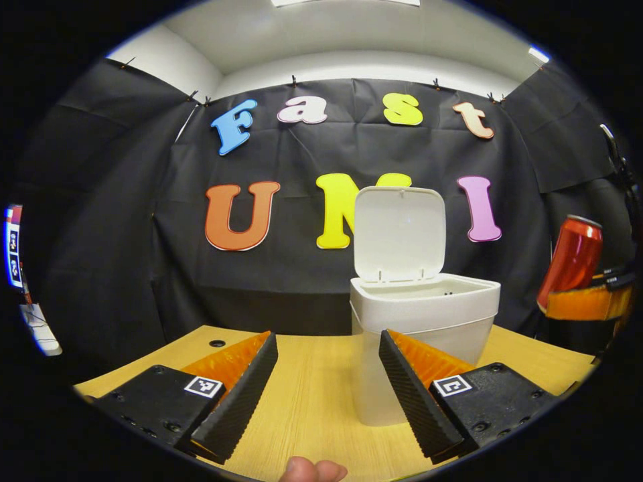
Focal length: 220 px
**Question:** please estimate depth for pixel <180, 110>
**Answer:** About 67 centimeters.

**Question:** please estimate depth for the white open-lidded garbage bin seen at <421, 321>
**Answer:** About 17 centimeters.

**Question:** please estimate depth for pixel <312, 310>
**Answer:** About 62 centimeters.

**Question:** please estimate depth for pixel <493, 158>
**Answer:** About 62 centimeters.

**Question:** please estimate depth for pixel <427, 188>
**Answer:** About 66 centimeters.

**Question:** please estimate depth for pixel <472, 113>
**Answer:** About 65 centimeters.

